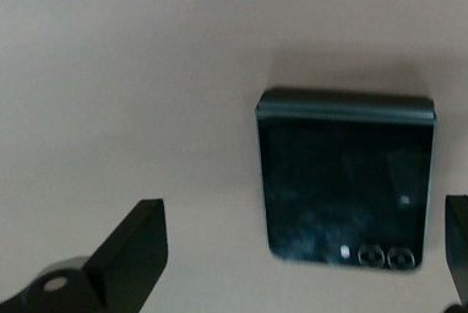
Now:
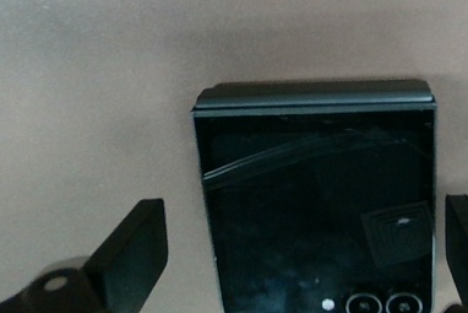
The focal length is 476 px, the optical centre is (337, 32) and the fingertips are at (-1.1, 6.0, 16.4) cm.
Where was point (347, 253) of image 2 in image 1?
[361, 217]
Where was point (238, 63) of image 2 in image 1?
[291, 70]
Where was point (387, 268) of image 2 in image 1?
[391, 230]
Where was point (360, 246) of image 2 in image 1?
[372, 213]
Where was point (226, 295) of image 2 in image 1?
[271, 236]
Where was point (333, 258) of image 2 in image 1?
[351, 219]
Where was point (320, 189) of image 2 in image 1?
[345, 171]
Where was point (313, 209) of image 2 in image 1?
[338, 184]
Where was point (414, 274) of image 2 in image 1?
[410, 237]
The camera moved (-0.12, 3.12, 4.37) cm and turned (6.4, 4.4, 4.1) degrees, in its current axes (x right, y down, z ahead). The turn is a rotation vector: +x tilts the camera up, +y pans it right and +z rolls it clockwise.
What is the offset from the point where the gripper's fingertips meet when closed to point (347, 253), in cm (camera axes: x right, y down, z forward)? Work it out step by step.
In image 1: (361, 217)
Lens distortion: small
With the camera's turn undone = (361, 217) rotated by (-6.4, -4.4, -4.1) degrees = (340, 280)
Shift in y = 280 - 253 = 27 px
Pixels from centre = 280 - 32 = 248 px
Depth = (focal length × move down - pixels from centre × move ahead) / shift = (476 × 3.12 - 248 × 4.37) / 27 = (1485.12 - 1083.76) / 27 = 401.36 / 27 = 14.9 cm
Right of the camera = (x - centre x) × depth / focal length = (347 - 337) × 14.9 / 476 = 0.3 cm
Down from the camera = (y - centre y) × depth / focal length = (253 - 32) × 14.9 / 476 = 6.9 cm
From the fingertips = (right, down, depth) - fingertips = (0.3, 6.9, 14.9) - (-1.1, 6.0, 16.4) = (1.4, 0.9, -1.5) cm
Would closing now pinch that exact spot? yes
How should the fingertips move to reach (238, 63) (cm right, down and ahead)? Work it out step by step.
In image 1: (291, 70)
Lens distortion: small
With the camera's turn undone = (291, 70) rotated by (-6.4, -4.4, -4.1) degrees = (258, 130)
Shift in y = 130 - 63 = 67 px
Pixels from centre = 130 - 32 = 98 px
Depth = (focal length × move down - pixels from centre × move ahead) / shift = (476 × 3.12 - 98 × 4.37) / 67 = (1485.12 - 428.26) / 67 = 1056.86 / 67 = 15.8 cm
Right of the camera = (x - centre x) × depth / focal length = (238 - 337) × 15.8 / 476 = -3.3 cm
Down from the camera = (y - centre y) × depth / focal length = (63 - 32) × 15.8 / 476 = 1.0 cm
From the fingertips = (right, down, depth) - fingertips = (-3.3, 1.0, 15.8) - (-1.1, 6.0, 16.4) = (-2.2, -5.0, -0.6) cm
Would closing now pinch that exact spot? no
